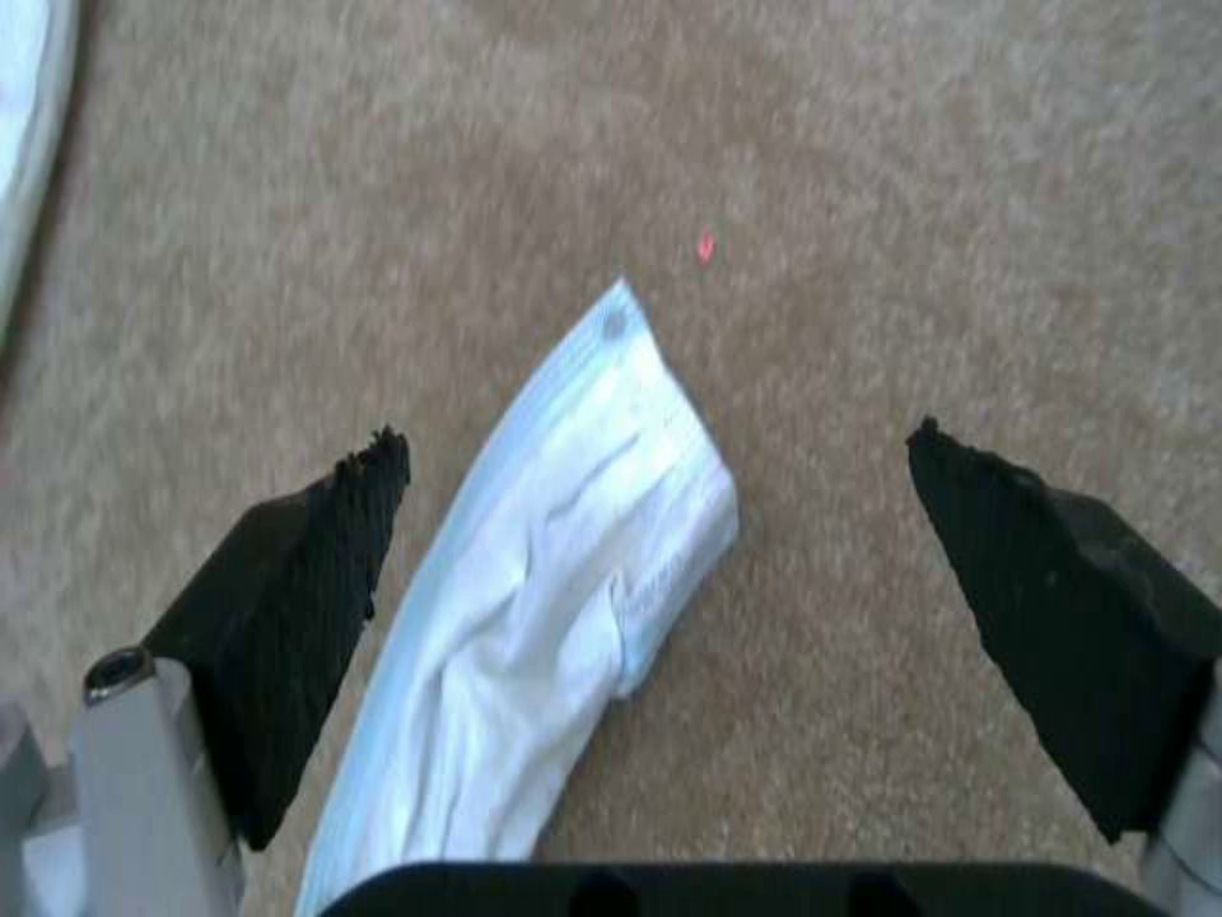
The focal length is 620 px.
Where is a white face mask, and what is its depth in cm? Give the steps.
Position in the image: (592, 513)
Endpoints: (418, 570), (613, 696)
Apparent size = sqrt((613 - 418)^2 + (696 - 570)^2) = 232 px
Real size: about 6.5 cm
Depth = focal length * real size / apparent size = 620 * 6.5 / 232 = 17.4 cm
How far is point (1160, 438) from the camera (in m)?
0.19
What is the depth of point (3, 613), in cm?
21.6
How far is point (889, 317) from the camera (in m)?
0.21
